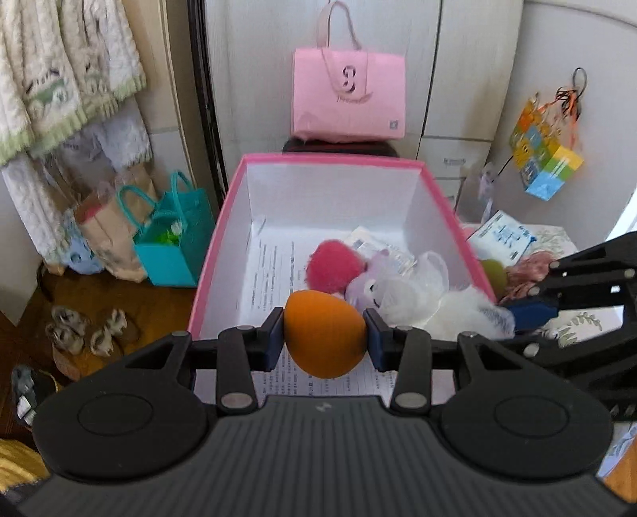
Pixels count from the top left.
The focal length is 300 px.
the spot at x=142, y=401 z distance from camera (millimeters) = 52
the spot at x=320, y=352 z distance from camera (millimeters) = 128
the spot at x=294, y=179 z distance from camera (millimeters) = 326
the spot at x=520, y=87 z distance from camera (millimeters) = 793
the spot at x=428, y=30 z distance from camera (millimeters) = 699
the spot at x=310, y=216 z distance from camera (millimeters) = 361
